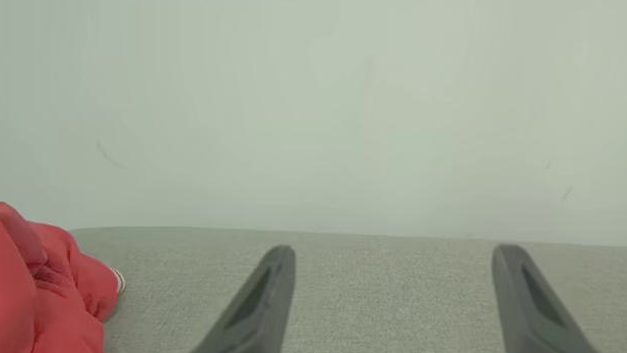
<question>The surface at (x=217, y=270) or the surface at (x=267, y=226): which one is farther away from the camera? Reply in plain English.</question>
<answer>I think the surface at (x=267, y=226).</answer>
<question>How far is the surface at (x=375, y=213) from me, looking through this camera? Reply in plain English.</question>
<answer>I'd say 0.627 meters.</answer>
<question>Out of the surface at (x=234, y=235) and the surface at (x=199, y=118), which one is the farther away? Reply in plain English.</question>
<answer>The farther one is the surface at (x=199, y=118).</answer>
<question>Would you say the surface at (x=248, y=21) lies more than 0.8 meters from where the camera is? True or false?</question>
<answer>false</answer>
